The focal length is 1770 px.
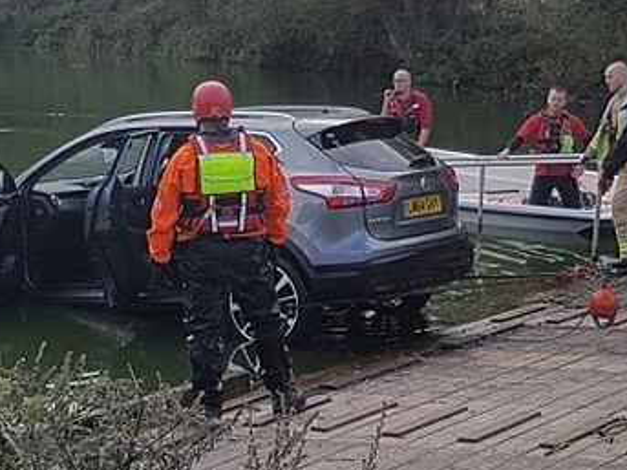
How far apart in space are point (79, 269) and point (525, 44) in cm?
2983

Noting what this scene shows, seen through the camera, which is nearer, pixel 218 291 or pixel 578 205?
pixel 218 291

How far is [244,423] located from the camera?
26.4 ft

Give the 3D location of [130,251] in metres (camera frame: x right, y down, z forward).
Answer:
(-1.17, 0.11, 11.31)

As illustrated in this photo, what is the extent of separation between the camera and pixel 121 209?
1128cm

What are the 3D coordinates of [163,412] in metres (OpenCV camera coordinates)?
(-0.39, 0.46, 4.61)

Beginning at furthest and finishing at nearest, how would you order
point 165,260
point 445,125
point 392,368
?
point 445,125 → point 392,368 → point 165,260

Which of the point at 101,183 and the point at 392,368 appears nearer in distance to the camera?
the point at 392,368

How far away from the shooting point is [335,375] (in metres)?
9.44

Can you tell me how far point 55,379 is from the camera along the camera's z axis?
4.85 m

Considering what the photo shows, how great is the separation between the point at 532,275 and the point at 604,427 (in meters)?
6.32

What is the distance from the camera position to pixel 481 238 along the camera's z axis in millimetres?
16864

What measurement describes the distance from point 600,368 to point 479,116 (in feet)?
87.8

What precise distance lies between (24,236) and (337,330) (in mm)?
2357

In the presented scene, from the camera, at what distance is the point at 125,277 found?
1142 centimetres

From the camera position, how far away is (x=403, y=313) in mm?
11357

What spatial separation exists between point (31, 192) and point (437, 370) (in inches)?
148

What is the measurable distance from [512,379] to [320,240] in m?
1.75

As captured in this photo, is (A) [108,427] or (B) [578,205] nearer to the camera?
(A) [108,427]

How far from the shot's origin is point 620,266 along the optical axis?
12909 millimetres

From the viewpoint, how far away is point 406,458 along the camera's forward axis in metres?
7.25

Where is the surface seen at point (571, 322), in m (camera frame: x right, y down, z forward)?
(1.63, 0.55, 11.25)

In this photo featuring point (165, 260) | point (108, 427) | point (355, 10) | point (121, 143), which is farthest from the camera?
point (355, 10)
